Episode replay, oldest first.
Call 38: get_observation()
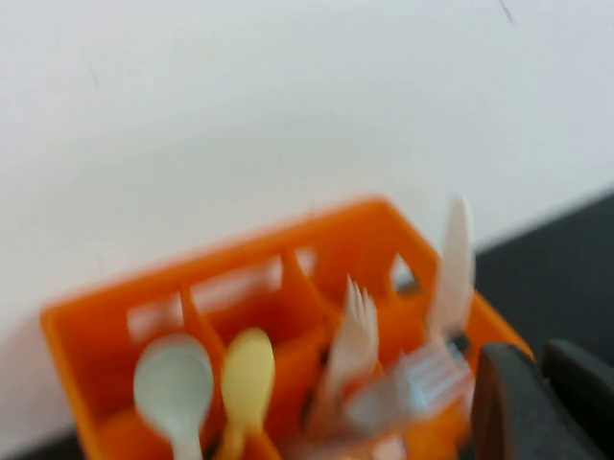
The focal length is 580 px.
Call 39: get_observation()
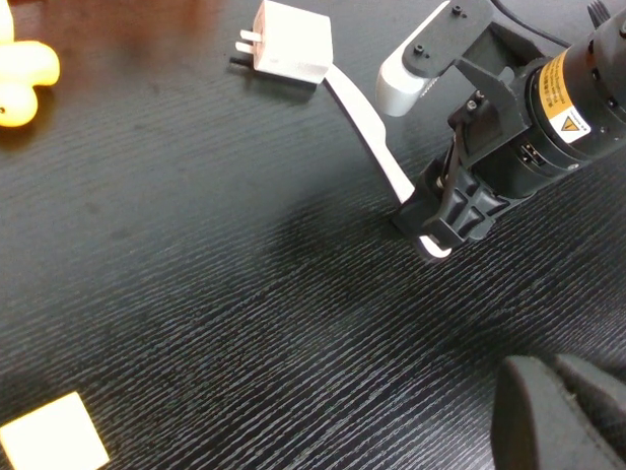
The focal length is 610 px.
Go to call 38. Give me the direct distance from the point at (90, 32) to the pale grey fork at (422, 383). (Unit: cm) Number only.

23.0

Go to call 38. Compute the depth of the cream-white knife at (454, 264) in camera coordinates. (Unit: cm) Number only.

31.3

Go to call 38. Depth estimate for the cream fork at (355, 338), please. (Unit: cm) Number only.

31.7

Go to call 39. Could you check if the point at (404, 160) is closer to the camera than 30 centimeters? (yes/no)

No.

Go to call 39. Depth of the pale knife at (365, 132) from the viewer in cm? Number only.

47.2

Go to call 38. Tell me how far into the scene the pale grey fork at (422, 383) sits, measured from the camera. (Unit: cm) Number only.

30.9

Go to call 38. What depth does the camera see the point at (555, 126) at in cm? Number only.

42.8

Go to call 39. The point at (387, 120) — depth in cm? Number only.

49.1

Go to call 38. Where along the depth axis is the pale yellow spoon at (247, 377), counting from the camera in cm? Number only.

27.1

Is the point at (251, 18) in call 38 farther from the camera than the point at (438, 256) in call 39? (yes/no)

No.

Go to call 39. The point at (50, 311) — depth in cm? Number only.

33.1

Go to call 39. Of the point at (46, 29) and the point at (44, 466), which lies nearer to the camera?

point at (44, 466)

